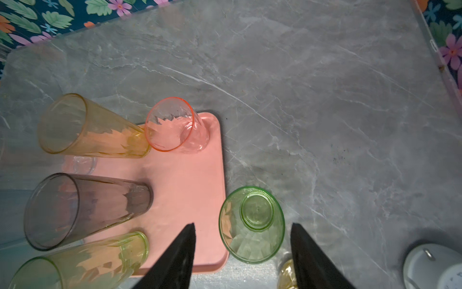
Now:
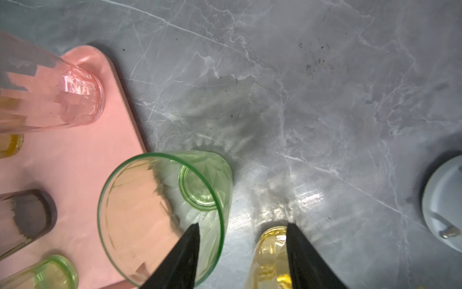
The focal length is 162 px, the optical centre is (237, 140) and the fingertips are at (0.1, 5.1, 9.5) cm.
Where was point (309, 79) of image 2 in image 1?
[334, 166]
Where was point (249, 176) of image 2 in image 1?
[285, 216]
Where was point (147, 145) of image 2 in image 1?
[225, 177]
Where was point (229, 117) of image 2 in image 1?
[280, 175]
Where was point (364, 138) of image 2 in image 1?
[366, 213]
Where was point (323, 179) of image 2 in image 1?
[335, 233]
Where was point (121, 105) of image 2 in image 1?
[216, 148]
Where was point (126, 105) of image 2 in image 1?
[220, 150]
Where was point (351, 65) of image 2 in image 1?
[361, 165]
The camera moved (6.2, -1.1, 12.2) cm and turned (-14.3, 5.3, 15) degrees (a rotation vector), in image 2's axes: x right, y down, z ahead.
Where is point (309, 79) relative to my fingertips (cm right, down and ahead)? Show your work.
Match in image 1: (334, 166)
Lens distortion: small, but non-square pixels can throw off triangulation
Depth by eye ≈ 16.8 cm
Right of the camera ≈ 7.4 cm
Down from the camera ≈ -5.9 cm
From the fingertips = (right, down, depth) - fingertips = (7.4, -5.9, 16.8) - (0.1, 5.1, 9.5) = (7.3, -11.0, 7.3) cm
Between the fingers? no
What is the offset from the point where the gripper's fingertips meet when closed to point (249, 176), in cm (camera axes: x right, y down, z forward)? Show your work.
Match in image 1: (285, 216)
Lens distortion: small, but non-square pixels can throw off triangulation
Depth by eye ≈ 18.2 cm
Right of the camera ≈ 1.3 cm
Down from the camera ≈ 3.7 cm
From the fingertips = (right, down, depth) - fingertips = (1.3, 3.7, 18.2) - (0.1, 5.1, 9.5) = (1.2, -1.4, 8.7) cm
Between the fingers? no
